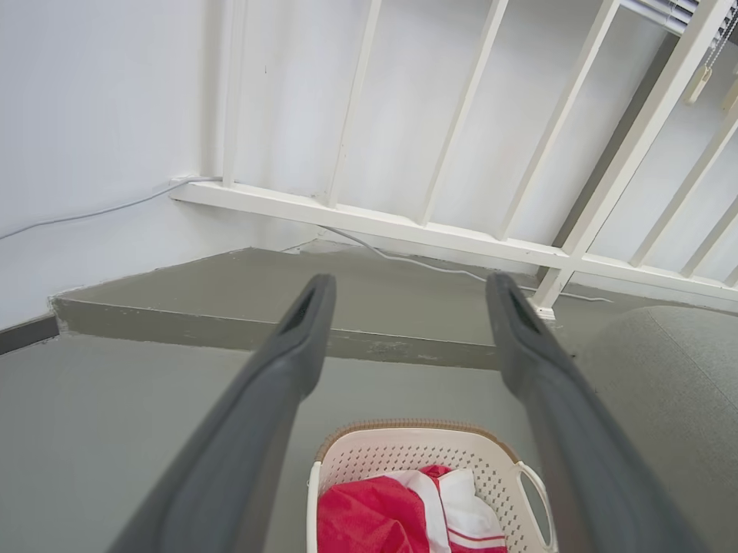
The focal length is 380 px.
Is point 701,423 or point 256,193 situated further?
point 256,193

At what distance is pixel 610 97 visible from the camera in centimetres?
87.0

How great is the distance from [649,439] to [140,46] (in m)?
0.900

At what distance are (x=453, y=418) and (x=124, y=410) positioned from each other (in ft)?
1.790

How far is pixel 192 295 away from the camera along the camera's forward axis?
0.709 meters

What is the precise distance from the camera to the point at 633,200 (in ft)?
3.190

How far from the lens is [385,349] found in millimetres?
761

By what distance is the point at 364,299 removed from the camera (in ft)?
2.688

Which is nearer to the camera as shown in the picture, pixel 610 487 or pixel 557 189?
pixel 610 487

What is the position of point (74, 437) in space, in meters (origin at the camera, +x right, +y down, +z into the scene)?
(-0.407, 0.223, 0.533)

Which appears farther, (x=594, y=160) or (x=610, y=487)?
(x=594, y=160)

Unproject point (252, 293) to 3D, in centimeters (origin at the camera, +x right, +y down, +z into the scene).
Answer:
(-22.9, 3.1, 75.7)

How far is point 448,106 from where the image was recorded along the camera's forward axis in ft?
2.823

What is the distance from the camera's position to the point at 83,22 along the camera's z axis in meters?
0.448

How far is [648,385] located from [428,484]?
13.89 inches

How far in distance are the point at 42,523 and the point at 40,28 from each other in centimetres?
57.8

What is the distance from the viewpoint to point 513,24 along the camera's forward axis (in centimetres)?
77.0

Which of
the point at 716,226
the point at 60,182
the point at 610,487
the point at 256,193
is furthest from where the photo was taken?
the point at 716,226

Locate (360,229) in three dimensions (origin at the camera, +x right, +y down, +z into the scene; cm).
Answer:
(-1.6, -9.6, 74.8)

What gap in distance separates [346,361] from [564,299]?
0.689m

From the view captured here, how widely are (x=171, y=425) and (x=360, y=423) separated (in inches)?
11.86

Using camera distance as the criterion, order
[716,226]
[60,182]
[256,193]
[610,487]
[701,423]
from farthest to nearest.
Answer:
[716,226], [256,193], [60,182], [701,423], [610,487]

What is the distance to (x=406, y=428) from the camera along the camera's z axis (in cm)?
50.9
